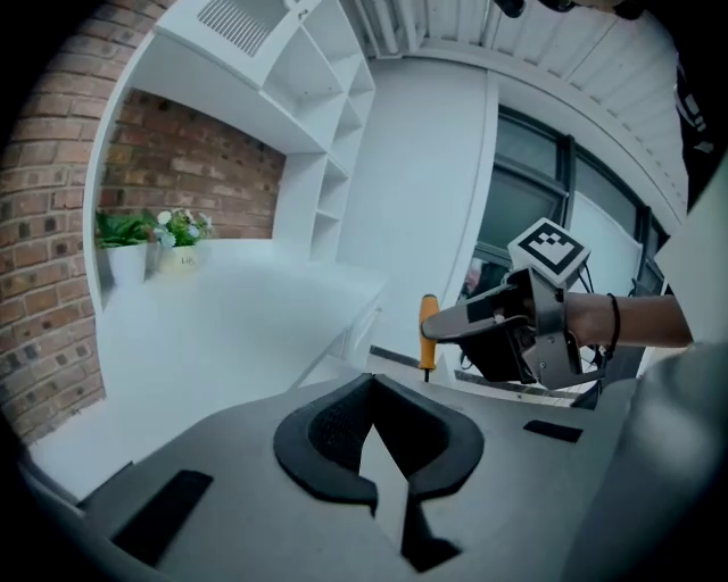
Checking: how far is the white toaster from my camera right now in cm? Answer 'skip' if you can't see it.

skip

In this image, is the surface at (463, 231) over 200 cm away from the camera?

Nope

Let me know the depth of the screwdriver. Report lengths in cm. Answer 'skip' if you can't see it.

18.3 cm

